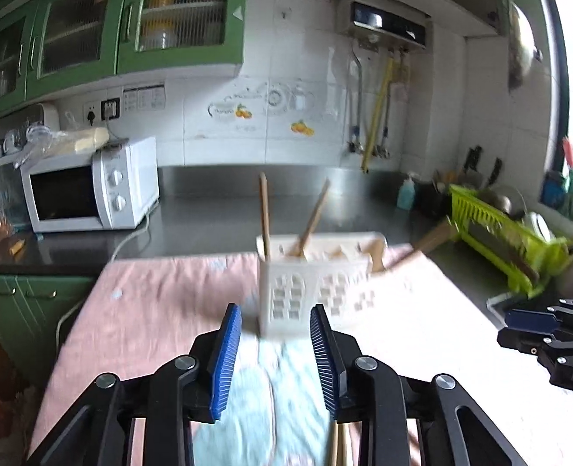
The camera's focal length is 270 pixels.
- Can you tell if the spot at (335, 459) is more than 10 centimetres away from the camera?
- Yes
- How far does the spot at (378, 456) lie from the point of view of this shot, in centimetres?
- 4.2 centimetres
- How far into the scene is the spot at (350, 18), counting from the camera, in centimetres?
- 73.1 centimetres
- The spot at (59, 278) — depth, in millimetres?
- 532 millimetres
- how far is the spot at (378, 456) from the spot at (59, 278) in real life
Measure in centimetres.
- 81.2 centimetres
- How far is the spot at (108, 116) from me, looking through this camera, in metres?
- 0.838 metres
